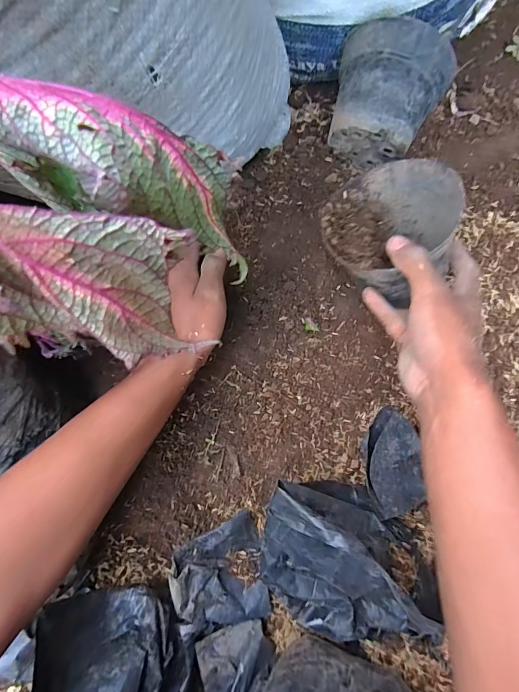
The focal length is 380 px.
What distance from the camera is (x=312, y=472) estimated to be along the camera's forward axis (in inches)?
15.96

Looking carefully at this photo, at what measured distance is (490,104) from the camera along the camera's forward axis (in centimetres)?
50.7

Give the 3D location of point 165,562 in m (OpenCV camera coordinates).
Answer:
(-0.096, 0.221, 0.385)

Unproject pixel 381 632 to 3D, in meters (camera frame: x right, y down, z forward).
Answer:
(0.120, 0.284, 0.374)

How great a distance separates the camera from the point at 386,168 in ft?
1.286

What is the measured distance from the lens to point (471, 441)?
250mm

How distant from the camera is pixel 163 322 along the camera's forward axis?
0.114m

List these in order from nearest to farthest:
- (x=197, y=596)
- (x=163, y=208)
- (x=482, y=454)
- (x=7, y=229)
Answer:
1. (x=7, y=229)
2. (x=163, y=208)
3. (x=482, y=454)
4. (x=197, y=596)

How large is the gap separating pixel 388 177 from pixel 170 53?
252 millimetres

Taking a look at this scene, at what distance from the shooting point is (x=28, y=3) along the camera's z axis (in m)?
0.162

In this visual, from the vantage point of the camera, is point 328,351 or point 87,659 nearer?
point 87,659

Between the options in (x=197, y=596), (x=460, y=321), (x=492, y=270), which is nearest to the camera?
(x=460, y=321)

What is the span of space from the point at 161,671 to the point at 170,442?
0.192 metres

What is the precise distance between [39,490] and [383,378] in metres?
0.343

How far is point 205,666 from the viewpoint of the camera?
35.8cm

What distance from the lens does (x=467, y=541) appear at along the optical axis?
0.234 m

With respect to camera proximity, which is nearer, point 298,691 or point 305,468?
point 298,691

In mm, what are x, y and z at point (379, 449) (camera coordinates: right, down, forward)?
(118, 102, 370)

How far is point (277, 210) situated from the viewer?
1.573 feet

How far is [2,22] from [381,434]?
0.381 metres

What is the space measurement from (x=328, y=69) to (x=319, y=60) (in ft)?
0.055

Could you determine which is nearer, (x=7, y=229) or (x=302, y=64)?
(x=7, y=229)

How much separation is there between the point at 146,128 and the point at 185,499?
364mm
